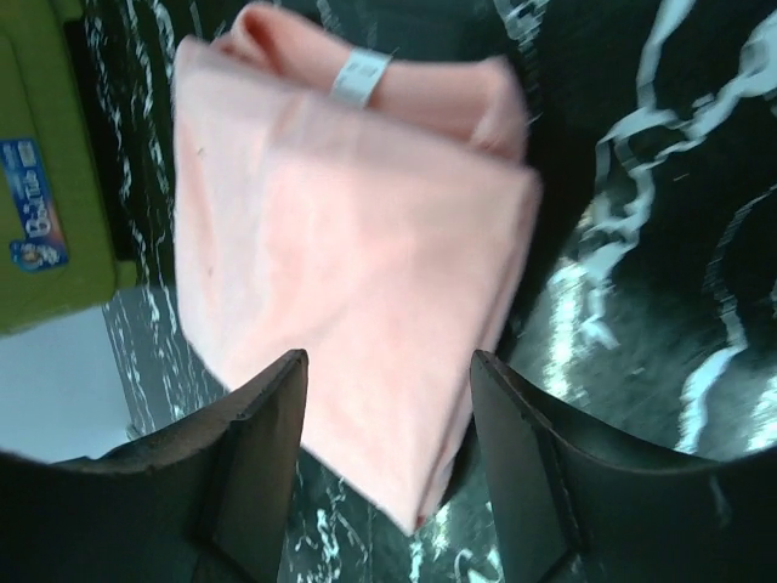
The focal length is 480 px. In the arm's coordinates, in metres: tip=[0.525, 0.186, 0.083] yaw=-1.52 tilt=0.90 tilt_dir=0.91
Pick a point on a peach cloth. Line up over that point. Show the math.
Peach cloth: pixel (352, 236)
Going straight down, the gripper lands at: (468, 321)
Offset right in the picture ≈ -0.052 m
Offset up in the picture ≈ 0.027 m
Picture right, in the arm's axes = (cos(yaw), sin(yaw)) = (cos(-1.52), sin(-1.52)) = (0.051, -0.999)
Picture up, in the arm's axes = (-sin(yaw), cos(yaw)) = (0.999, 0.051)
Move = offset right × picture right + offset up × picture up = -0.052 × (0.051, -0.999) + 0.027 × (0.999, 0.051) = (0.024, 0.053) m
Goal = tip + move = (0.525, 0.186) + (0.024, 0.053) = (0.549, 0.239) m
Distance to move = √(0.024² + 0.053²) = 0.058 m
Already lined up (within 0.02 m)? 0.058 ≥ 0.02, so no
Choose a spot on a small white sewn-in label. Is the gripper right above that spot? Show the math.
Small white sewn-in label: pixel (359, 75)
Going straight down, the gripper lands at: (468, 321)
Offset right in the picture ≈ -0.072 m
Offset up in the picture ≈ 0.091 m
Picture right, in the arm's axes = (cos(yaw), sin(yaw)) = (cos(-1.52), sin(-1.52)) = (0.051, -0.999)
Picture up, in the arm's axes = (-sin(yaw), cos(yaw)) = (0.999, 0.051)
Move = offset right × picture right + offset up × picture up = -0.072 × (0.051, -0.999) + 0.091 × (0.999, 0.051) = (0.087, 0.077) m
Goal = tip + move = (0.525, 0.186) + (0.087, 0.077) = (0.612, 0.263) m
Distance to move = √(0.087² + 0.077²) = 0.116 m
Lined up (within 0.02 m)? 0.116 ≥ 0.02, so no
